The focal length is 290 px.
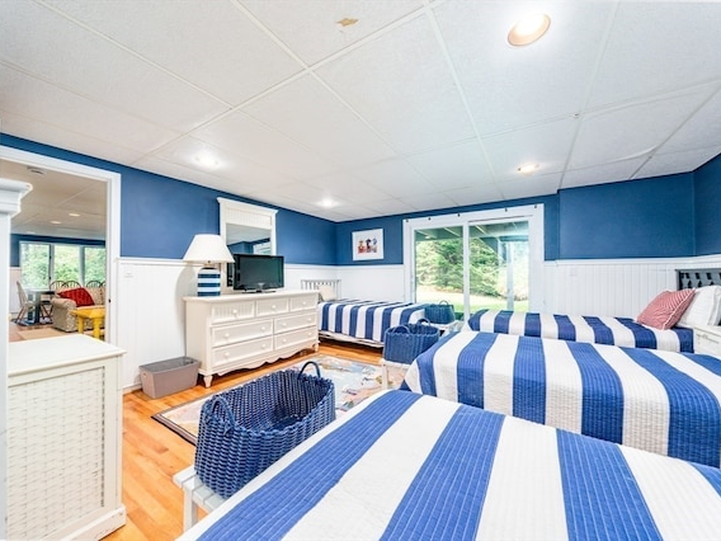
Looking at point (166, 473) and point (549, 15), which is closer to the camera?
point (549, 15)

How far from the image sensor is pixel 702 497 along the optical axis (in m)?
0.65

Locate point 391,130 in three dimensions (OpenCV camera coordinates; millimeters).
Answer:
(225, -1055, 2197)

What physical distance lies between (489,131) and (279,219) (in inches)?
125

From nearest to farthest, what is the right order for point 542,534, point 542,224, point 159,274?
point 542,534
point 159,274
point 542,224

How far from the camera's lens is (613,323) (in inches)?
110

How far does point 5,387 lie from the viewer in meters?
0.63

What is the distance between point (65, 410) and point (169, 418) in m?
1.20

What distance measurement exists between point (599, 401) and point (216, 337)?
292 centimetres

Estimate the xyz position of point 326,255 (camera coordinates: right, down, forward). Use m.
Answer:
(-0.67, -0.29, 5.57)

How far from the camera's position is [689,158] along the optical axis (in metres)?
2.81

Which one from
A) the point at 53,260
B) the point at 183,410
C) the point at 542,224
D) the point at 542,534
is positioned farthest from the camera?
the point at 53,260

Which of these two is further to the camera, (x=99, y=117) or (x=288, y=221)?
(x=288, y=221)

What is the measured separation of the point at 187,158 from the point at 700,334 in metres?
4.26

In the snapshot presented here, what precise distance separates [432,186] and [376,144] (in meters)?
1.38

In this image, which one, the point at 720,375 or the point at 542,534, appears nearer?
the point at 542,534

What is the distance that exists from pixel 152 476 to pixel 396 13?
2574mm

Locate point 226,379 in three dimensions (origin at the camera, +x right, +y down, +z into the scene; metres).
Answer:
(-1.41, 1.13, 3.01)

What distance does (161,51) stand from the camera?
53.8 inches

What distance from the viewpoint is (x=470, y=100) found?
1844 millimetres

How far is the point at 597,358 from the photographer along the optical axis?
1.68 metres

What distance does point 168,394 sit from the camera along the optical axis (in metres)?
2.59

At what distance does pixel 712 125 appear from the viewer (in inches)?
85.8
